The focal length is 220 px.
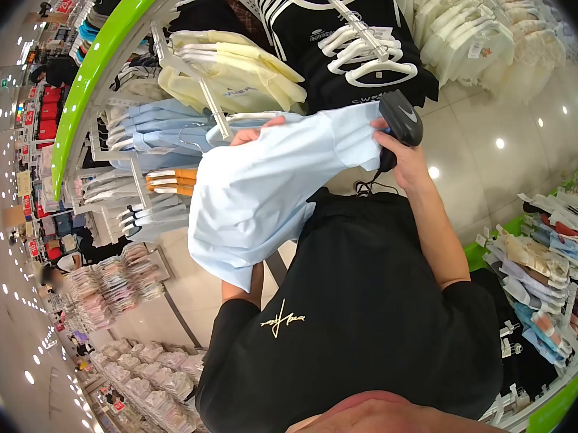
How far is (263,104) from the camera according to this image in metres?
0.747

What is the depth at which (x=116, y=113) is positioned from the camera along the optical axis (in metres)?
0.686

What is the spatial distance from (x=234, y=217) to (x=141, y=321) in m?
4.708

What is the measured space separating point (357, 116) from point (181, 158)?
2.469 feet

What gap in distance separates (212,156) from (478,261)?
1243 millimetres

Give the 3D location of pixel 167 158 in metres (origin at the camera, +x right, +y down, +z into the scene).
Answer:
(-0.527, -0.251, 0.840)

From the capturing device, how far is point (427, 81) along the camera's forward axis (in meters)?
0.520

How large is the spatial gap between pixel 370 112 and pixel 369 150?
71 millimetres

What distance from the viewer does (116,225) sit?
2.959 ft

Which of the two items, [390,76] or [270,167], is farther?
[390,76]

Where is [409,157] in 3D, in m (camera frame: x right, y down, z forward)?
(0.203, -0.100, 0.325)

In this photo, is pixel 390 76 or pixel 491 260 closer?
pixel 390 76

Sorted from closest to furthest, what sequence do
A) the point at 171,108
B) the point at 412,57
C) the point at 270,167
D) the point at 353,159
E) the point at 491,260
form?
the point at 270,167 → the point at 353,159 → the point at 412,57 → the point at 171,108 → the point at 491,260

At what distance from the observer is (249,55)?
1.441 ft

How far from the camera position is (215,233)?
39.2 centimetres

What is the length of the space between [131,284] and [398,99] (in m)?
2.437

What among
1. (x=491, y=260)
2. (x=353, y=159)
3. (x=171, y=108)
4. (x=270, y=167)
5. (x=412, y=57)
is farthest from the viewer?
(x=491, y=260)

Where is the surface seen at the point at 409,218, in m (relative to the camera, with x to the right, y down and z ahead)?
(0.267, 0.004, 0.442)

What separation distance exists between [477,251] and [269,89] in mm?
1356

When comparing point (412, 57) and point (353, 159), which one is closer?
point (353, 159)

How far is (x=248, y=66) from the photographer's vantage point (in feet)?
1.408

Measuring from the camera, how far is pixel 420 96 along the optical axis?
22.79 inches

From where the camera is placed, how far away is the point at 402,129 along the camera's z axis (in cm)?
30.7
